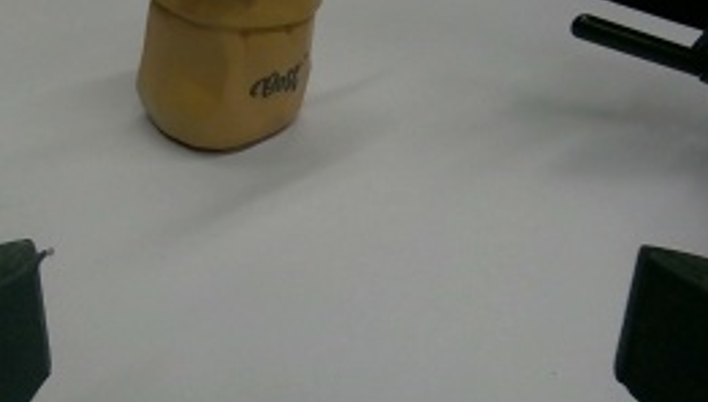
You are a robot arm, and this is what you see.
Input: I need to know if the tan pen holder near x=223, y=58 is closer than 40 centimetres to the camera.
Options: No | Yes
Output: Yes
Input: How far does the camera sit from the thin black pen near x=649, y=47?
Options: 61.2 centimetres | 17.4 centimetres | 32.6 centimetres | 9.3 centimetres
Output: 32.6 centimetres
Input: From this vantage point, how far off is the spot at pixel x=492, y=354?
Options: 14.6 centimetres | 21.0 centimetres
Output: 21.0 centimetres
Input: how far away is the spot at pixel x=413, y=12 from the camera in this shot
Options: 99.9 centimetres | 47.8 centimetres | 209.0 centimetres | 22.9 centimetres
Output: 47.8 centimetres
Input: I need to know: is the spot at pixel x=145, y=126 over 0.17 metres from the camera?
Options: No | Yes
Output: Yes
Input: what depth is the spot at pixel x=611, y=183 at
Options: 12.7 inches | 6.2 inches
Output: 12.7 inches
